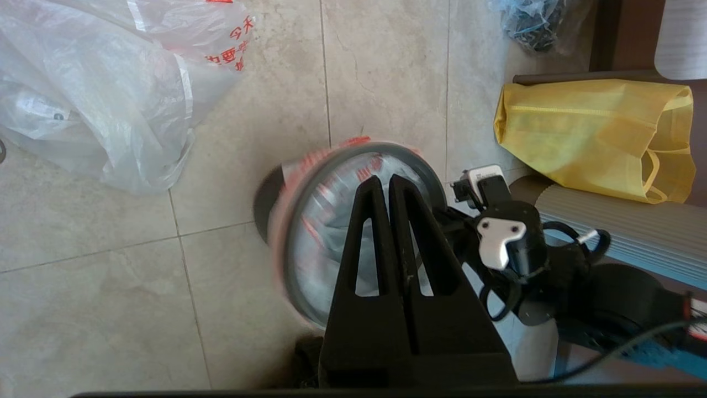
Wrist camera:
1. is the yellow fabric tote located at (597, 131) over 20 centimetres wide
yes
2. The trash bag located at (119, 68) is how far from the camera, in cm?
44.4
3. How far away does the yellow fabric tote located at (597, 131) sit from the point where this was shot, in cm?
71.8
